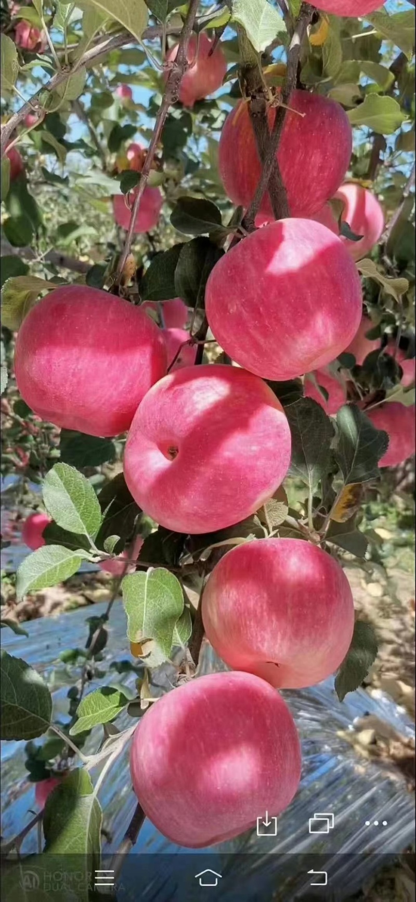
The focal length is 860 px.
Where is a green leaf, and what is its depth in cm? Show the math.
Pixel: (153, 607)
Endpoints: (150, 569), (165, 657)
Apparent size = √((165 − 150)² + (657 − 569)²) = 89 px
True size ≈ 4.3 cm
Depth = focal length × true size / apparent size = 860 × 4.3 / 89 = 41.6 cm
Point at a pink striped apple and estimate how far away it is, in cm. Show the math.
Pixel: (215, 758)
Endpoints: (152, 821), (280, 697)
Apparent size = √((280 − 152)² + (821 − 697)²) = 178 px
True size ≈ 8.5 cm
Depth = focal length × true size / apparent size = 860 × 8.5 / 178 = 41.1 cm
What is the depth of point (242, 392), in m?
0.412
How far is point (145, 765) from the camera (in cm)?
41.1
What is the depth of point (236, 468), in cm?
40.0
